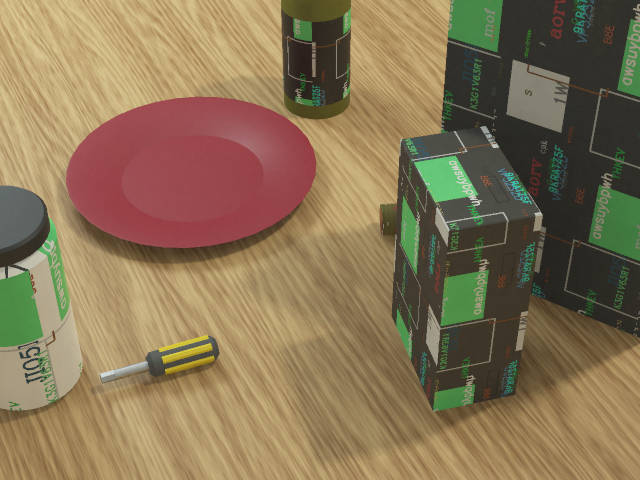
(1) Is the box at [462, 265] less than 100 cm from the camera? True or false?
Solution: true
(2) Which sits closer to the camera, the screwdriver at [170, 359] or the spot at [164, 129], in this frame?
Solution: the screwdriver at [170, 359]
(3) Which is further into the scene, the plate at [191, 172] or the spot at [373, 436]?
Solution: the plate at [191, 172]
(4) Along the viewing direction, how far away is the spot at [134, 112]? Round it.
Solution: 106 cm
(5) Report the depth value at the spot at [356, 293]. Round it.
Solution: 90 cm
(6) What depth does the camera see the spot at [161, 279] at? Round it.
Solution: 91 cm
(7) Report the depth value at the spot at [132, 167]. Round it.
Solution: 102 cm
